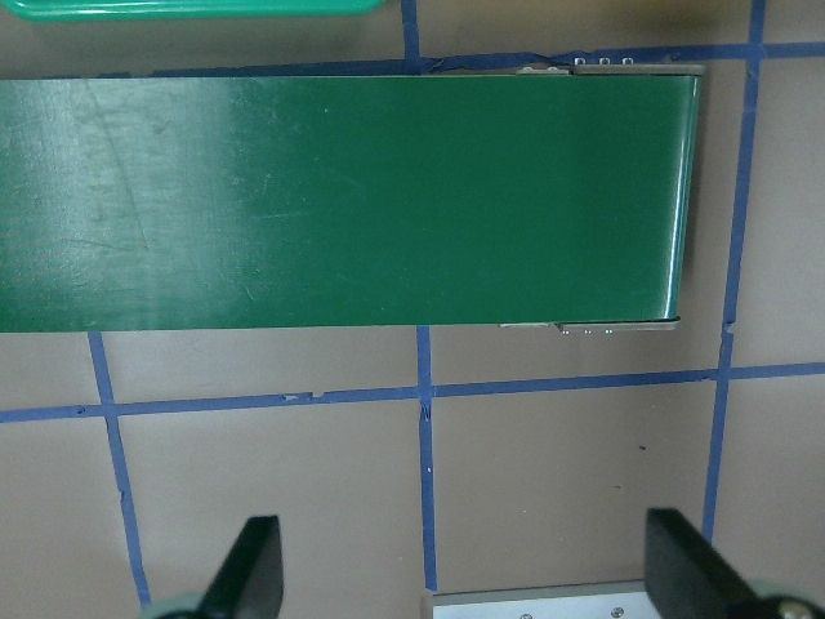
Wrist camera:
[request] How far laterally do the gripper fingers have to travel to be aligned with the long dark green conveyor belt near x=190, y=203 (centimetres)?
[reply] left by 14.7
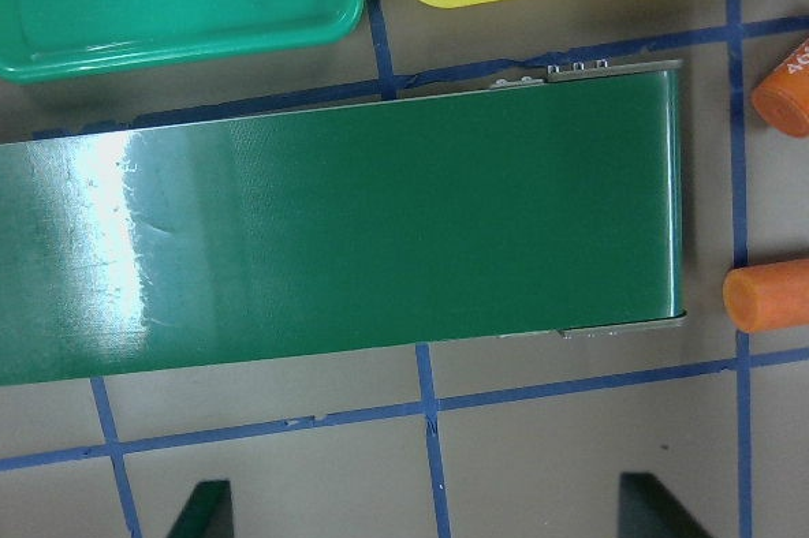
[request] How far laterally do the gripper fingers have to travel to be aligned with the long dark green conveyor belt near x=500, y=210 (centimetres)?
[reply] right by 6.3
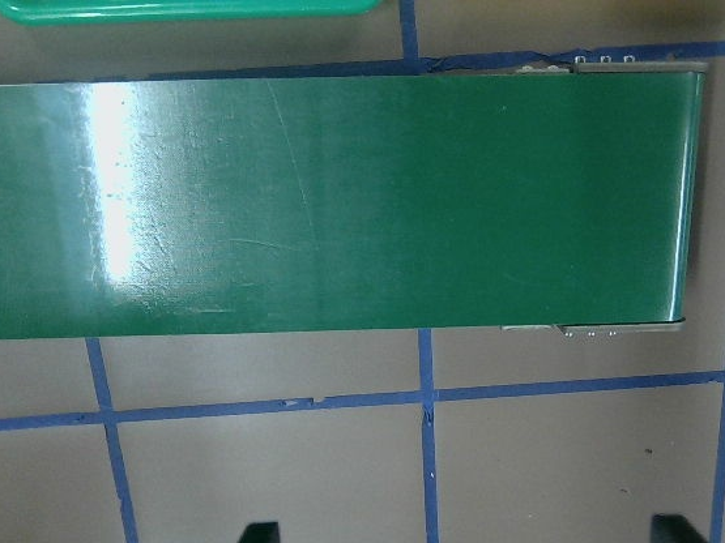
[request] How far laterally do the gripper fingers have to travel to be aligned with the long dark green conveyor belt near x=169, y=208 (centimetres)?
[reply] left by 15.9
